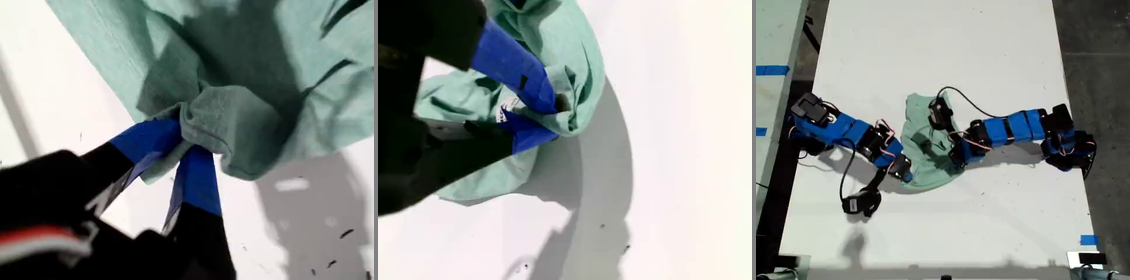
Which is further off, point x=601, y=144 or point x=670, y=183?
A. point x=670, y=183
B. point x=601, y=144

B.

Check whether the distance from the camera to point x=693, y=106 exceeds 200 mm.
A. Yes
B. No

B.

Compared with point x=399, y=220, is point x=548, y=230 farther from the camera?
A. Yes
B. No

B.

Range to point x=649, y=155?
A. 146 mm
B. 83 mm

A.

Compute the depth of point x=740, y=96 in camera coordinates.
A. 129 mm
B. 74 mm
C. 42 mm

A.

